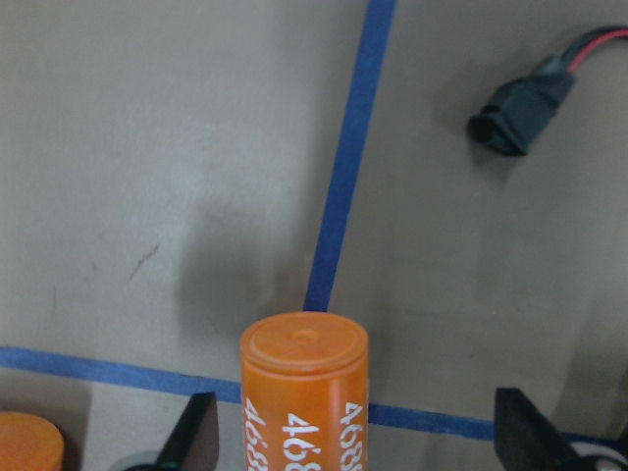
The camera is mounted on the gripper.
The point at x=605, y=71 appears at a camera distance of 17.7 cm.
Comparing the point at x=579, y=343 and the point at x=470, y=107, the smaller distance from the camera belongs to the point at x=470, y=107.
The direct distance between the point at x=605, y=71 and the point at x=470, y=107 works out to 5.6 cm.
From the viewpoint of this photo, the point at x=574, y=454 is 11.0 cm away.
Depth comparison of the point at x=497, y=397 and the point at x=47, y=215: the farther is the point at x=47, y=215.
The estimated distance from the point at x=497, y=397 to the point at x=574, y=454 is 3.1 cm.
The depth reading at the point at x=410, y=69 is 17.0 cm.
